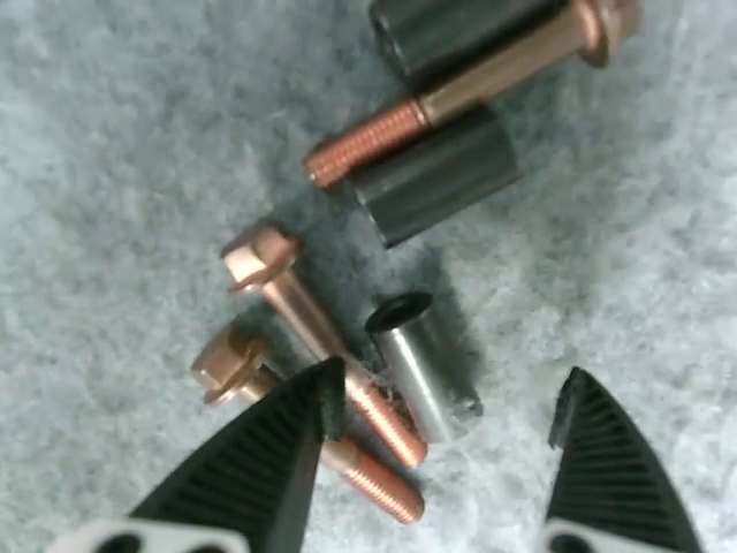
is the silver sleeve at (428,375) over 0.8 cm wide Yes
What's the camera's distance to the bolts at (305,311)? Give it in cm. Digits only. 12.2
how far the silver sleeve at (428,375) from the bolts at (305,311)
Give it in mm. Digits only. 32
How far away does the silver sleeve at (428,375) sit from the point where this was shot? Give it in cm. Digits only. 12.1
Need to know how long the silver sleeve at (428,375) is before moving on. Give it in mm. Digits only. 38
